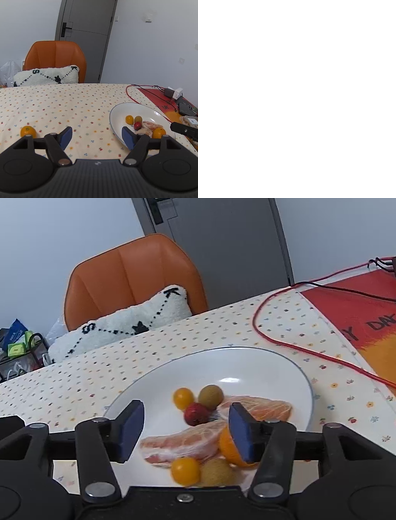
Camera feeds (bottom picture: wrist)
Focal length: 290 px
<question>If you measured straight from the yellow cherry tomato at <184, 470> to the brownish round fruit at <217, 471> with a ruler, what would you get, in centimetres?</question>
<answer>Looks like 3 cm.</answer>
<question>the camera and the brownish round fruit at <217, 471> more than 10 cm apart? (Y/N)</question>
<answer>Y.</answer>
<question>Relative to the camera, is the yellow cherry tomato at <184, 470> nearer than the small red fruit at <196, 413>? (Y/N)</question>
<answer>Y.</answer>
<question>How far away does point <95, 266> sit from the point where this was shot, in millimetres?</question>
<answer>Roughly 931 mm.</answer>
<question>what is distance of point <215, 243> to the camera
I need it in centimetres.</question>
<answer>Point <215, 243> sits about 177 cm away.</answer>
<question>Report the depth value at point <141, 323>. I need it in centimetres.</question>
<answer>About 88 cm.</answer>
